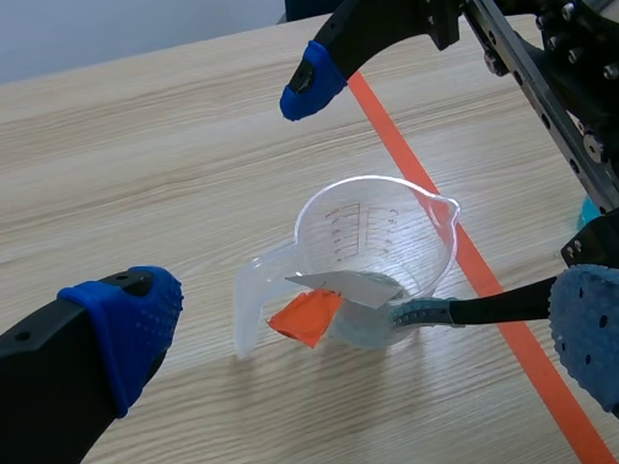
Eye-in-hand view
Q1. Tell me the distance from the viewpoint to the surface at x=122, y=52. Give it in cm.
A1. 102.5 centimetres

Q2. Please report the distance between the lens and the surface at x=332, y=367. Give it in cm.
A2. 32.0 centimetres

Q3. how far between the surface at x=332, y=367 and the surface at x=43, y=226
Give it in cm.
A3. 27.3 centimetres

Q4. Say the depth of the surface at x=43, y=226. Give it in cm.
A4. 41.2 centimetres

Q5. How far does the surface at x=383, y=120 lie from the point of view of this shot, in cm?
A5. 47.2 centimetres

